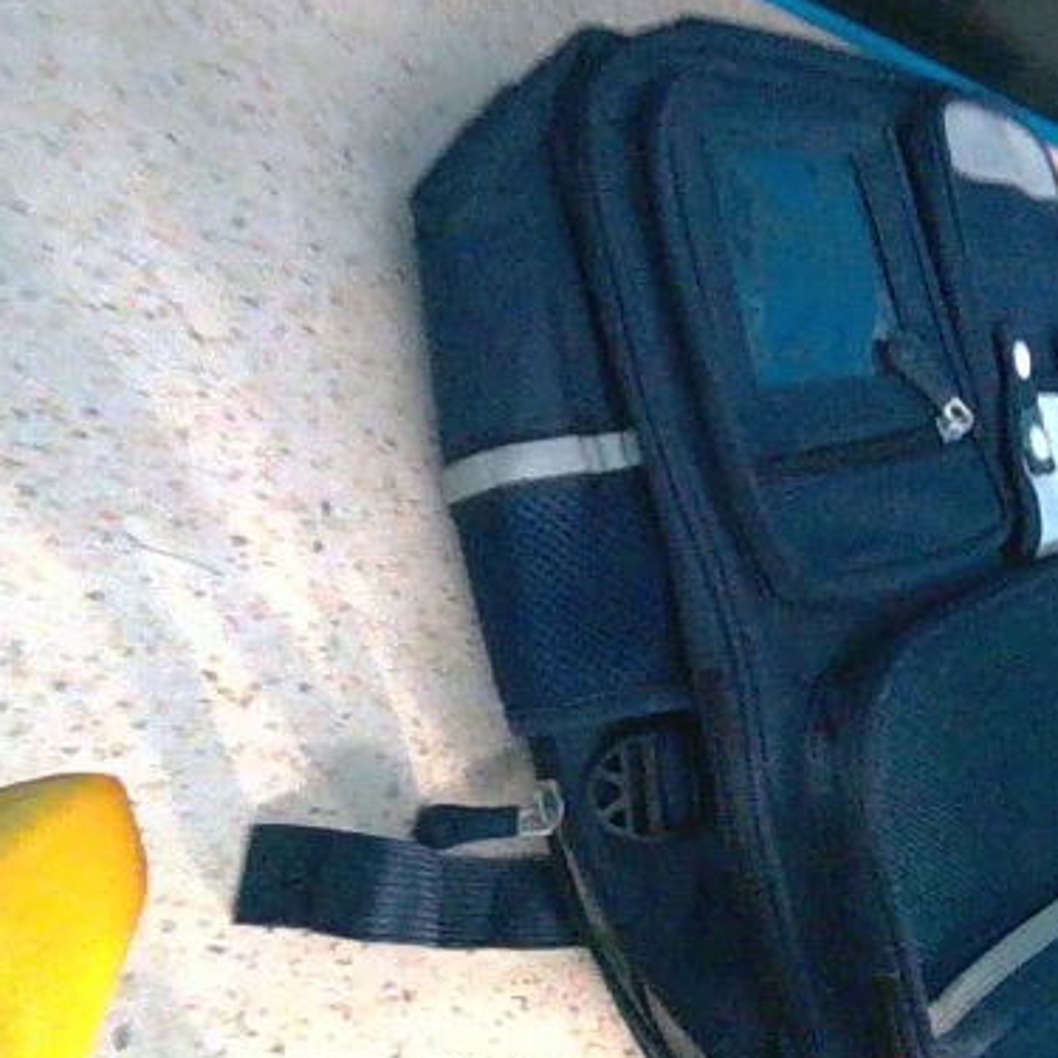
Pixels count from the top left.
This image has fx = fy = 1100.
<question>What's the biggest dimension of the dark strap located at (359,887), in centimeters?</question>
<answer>9.5 centimeters.</answer>
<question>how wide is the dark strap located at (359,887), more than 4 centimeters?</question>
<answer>No.</answer>
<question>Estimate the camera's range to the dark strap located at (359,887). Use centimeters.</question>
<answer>27.0 centimeters.</answer>
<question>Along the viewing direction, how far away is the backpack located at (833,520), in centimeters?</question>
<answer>33.0 centimeters.</answer>
